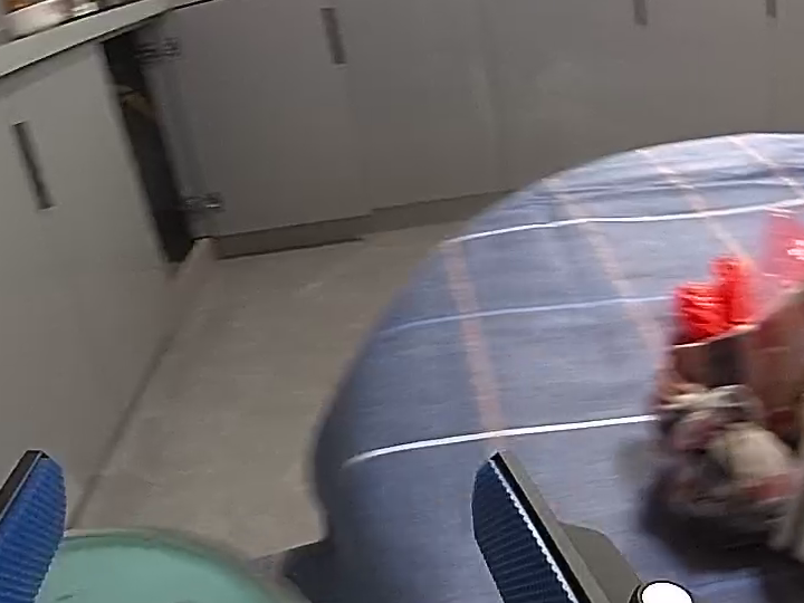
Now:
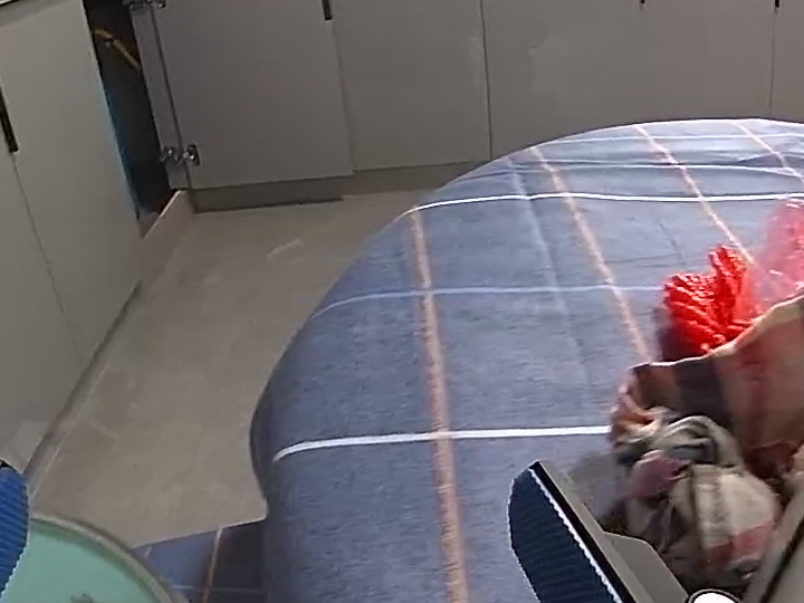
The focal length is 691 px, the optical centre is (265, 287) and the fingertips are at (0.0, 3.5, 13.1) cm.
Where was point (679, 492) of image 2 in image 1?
[717, 446]
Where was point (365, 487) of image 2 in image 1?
[434, 481]
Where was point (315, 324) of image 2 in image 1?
[370, 349]
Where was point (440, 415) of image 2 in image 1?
[492, 418]
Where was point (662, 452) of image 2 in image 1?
[707, 412]
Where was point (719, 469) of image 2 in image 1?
[749, 427]
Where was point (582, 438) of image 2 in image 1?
[615, 427]
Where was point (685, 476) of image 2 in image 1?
[720, 433]
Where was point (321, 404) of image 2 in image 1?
[383, 417]
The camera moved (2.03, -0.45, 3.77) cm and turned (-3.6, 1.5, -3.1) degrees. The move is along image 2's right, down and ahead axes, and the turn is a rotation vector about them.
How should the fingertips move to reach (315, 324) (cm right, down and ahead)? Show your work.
In image 1: (370, 349)
Lens distortion: small
Without the rotation = (370, 349) rotated by (3.6, -1.5, 3.1) degrees = (349, 310)
Parallax in x = 349 − 315 = 34 px
Pixels from centre = 349 − 265 = 84 px
Depth = (focal length × move right − pixels from centre × move ahead) ÷ parallax = (691 × 2.03 − 84 × 3.77) ÷ 34 = (1402.73 − 316.68) ÷ 34 = 1086.05 ÷ 34 = 31.9 cm
Right of the camera = (x − centre x) × depth ÷ focal length = (315 − 265) × 31.9 ÷ 691 = 2.3 cm
Down from the camera = (y − centre y) × depth ÷ focal length = (324 − 287) × 31.9 ÷ 691 = 1.7 cm
From the fingertips = (right, down, depth) − fingertips = (2.3, 1.7, 31.9) − (0.0, 3.5, 13.1) = (2.3, -1.8, 18.8) cm
Between the fingers? no
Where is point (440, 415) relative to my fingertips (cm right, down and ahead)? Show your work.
In image 1: (492, 418)
Lens distortion: too large to triangulate
Depth by eye ≈ 23.7 cm
Right of the camera ≈ 6.2 cm
Down from the camera ≈ 4.6 cm
From the fingertips = (right, down, depth) − fingertips = (6.2, 4.6, 23.7) − (0.0, 3.5, 13.1) = (6.2, 1.1, 10.6) cm
Between the fingers? no
